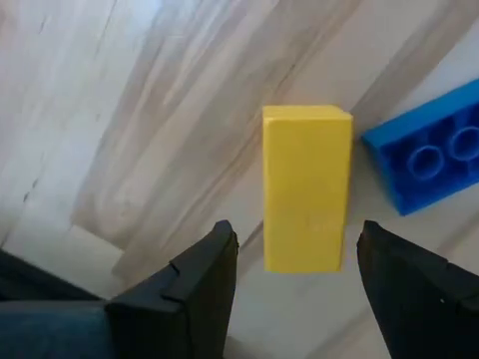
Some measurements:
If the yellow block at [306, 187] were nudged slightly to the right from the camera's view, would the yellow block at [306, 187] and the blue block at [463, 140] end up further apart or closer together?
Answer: closer together
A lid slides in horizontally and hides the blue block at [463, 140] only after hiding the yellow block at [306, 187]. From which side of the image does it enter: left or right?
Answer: left
